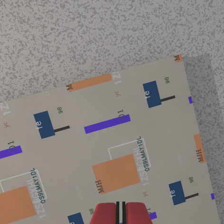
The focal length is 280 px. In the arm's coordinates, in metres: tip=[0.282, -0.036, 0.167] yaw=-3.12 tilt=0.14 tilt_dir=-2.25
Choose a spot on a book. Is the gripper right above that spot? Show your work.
Book: pixel (97, 152)
Where the gripper would land: (105, 132)
Error right in the image ≈ -0.005 m
Error up in the image ≈ -0.015 m
Image right, in the arm's axes = (cos(yaw), sin(yaw)) = (cos(-3.12), sin(-3.12)) = (-1.000, -0.022)
Image up, in the arm's axes = (-sin(yaw), cos(yaw)) = (0.022, -1.000)
Move = error right × image right + error up × image up = -0.005 × (-1.000, -0.022) + (-0.015) × (0.022, -1.000) = (0.005, 0.015) m
Target = tip + move = (0.282, -0.036) + (0.005, 0.015) = (0.287, -0.021) m
Length of the move = √(0.005² + 0.015²) = 0.016 m
Lined up (within 0.02 m)? 0.016 < 0.02, so yes
